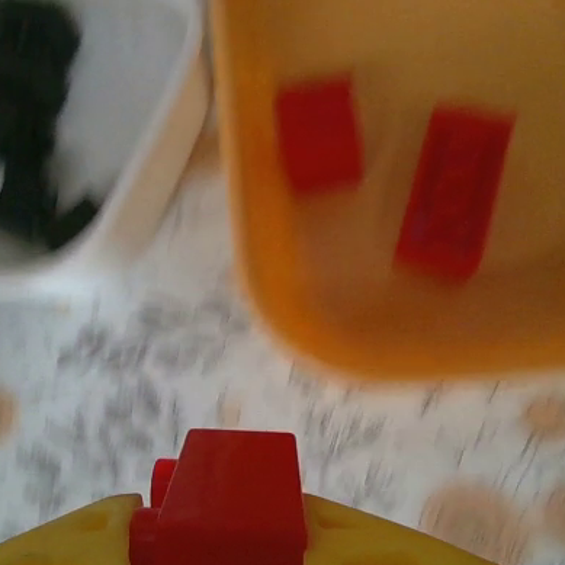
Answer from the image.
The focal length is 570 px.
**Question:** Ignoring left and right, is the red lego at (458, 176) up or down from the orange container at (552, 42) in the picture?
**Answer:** Down.

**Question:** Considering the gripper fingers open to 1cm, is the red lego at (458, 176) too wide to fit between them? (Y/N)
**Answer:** Y.

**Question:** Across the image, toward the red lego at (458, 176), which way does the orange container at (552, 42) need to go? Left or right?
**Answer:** Left.

